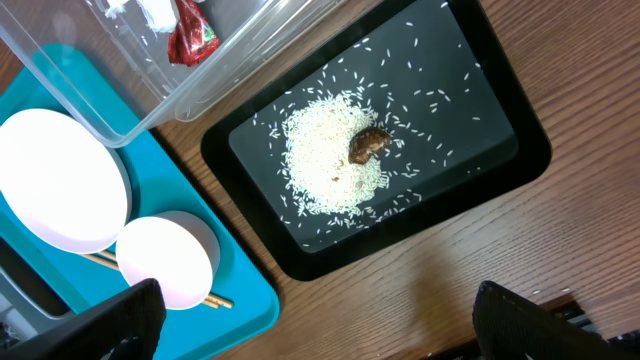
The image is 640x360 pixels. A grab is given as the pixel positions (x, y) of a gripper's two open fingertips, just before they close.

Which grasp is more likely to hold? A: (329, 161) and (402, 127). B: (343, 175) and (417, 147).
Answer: A

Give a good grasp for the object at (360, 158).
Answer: [[351, 186], [379, 105]]

